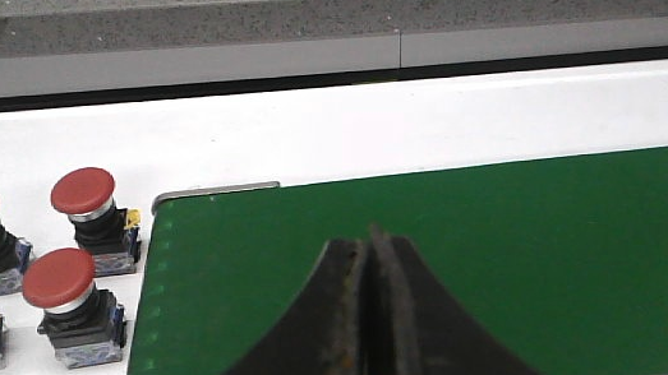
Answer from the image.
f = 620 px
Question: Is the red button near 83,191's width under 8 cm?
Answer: yep

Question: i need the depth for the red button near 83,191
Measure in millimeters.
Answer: 389 mm

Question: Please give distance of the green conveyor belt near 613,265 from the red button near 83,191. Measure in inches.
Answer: 12.4 in

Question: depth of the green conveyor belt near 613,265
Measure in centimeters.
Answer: 34.4 cm

